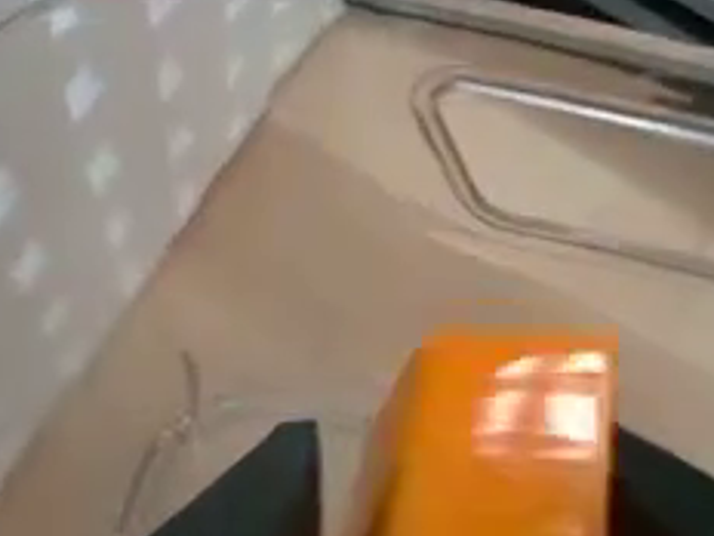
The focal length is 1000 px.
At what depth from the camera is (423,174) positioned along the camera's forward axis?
221mm

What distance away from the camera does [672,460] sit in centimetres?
9.2

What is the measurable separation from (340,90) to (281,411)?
0.250ft

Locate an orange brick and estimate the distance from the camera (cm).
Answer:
(487, 482), 8.9 cm

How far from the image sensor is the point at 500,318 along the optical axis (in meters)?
0.208

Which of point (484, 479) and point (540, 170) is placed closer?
point (484, 479)

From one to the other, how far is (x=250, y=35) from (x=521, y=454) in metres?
0.129

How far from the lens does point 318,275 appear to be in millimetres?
209

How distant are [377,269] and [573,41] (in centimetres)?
7.6

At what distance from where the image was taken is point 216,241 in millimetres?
210

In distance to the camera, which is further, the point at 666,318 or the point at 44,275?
the point at 666,318

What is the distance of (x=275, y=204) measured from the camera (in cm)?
21.5

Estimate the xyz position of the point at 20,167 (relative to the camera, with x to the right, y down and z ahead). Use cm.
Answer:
(-4.6, -1.4, 13.9)

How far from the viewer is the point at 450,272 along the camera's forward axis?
0.693 ft

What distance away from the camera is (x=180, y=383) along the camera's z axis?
196 mm

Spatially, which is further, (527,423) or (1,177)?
(1,177)

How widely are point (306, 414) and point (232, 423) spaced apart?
1.4cm

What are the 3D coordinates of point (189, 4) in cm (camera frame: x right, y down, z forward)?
(-2.7, -4.2, 16.4)
